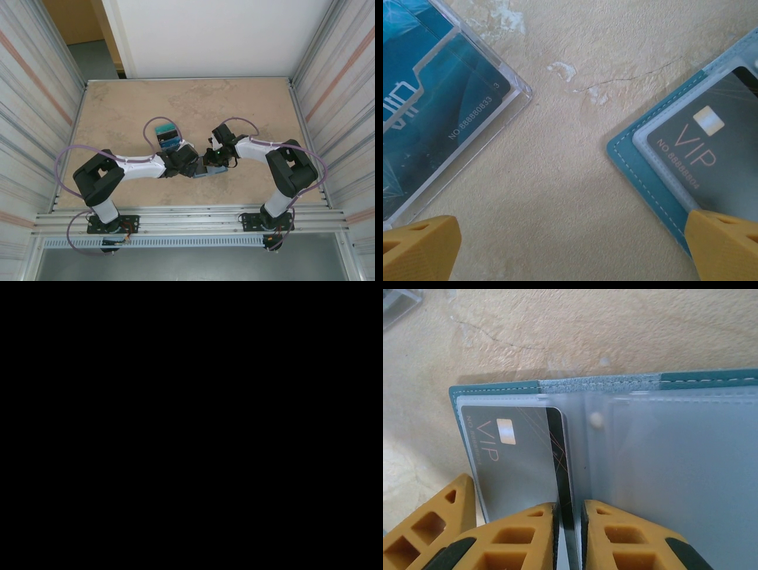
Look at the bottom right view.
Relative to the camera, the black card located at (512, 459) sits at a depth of 0.104 meters.
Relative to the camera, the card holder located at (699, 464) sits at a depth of 0.070 meters.
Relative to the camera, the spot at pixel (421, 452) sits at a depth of 0.169 meters.
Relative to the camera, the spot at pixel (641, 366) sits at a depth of 0.071 meters.
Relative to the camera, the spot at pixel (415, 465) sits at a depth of 0.181 meters.
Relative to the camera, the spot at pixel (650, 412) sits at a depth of 0.074 meters.
